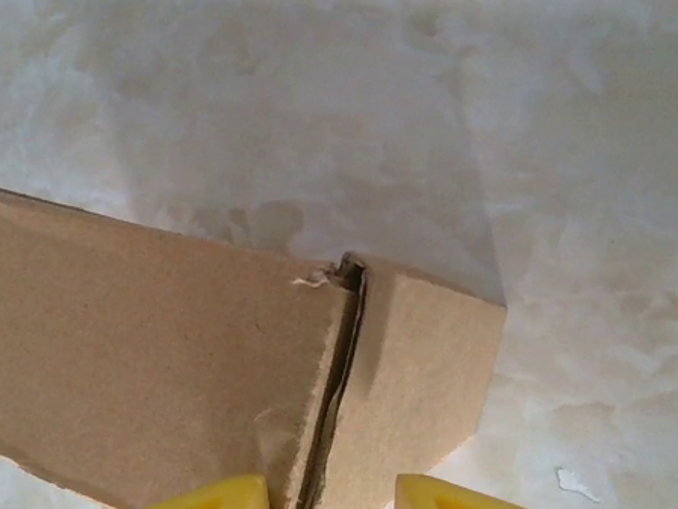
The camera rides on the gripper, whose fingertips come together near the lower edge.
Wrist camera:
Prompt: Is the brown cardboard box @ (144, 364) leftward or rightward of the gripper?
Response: Left

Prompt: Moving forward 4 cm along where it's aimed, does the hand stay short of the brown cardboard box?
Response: No

